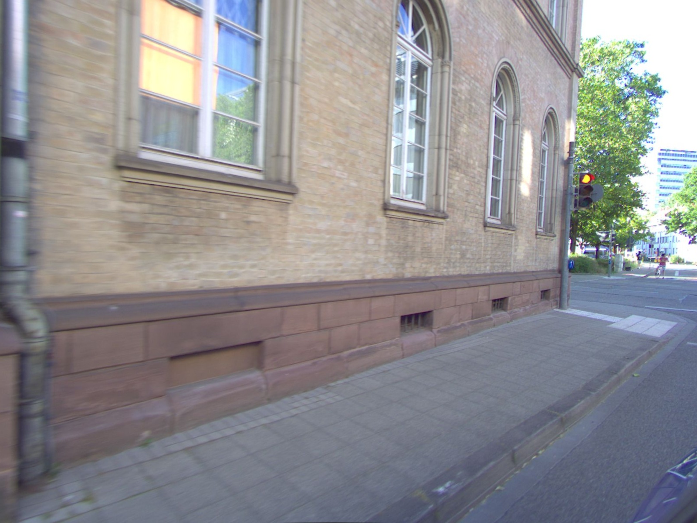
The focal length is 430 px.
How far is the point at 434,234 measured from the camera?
5.97m

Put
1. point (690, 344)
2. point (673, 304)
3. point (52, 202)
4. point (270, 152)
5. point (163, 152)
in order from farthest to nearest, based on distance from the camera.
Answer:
point (673, 304)
point (690, 344)
point (270, 152)
point (163, 152)
point (52, 202)

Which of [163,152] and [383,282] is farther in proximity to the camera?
[383,282]

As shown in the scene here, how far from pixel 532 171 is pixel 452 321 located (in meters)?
4.52

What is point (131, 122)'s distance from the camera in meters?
2.73

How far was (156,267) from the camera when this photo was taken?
2.92 metres

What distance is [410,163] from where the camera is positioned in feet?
19.9

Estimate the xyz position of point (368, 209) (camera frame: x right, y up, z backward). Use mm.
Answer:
(225, 548, -4776)

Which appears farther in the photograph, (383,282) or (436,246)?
(436,246)

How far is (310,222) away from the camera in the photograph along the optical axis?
408 centimetres

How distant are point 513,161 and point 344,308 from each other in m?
5.64

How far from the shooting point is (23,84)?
7.17 ft

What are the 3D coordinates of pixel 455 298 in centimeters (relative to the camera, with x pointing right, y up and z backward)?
(156, -52, -638)

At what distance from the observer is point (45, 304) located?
2371 millimetres

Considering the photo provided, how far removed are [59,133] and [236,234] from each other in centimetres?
136

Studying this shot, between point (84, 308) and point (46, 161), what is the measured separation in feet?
2.74

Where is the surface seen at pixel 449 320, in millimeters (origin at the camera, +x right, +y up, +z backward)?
(1437, -818, -6241)

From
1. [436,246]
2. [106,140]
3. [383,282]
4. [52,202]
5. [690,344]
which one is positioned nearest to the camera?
[52,202]

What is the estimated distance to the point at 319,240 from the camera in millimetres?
4200

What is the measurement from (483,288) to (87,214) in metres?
6.01

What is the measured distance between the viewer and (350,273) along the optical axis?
4581mm

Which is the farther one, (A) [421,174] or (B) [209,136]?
(A) [421,174]

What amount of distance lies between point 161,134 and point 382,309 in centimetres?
286
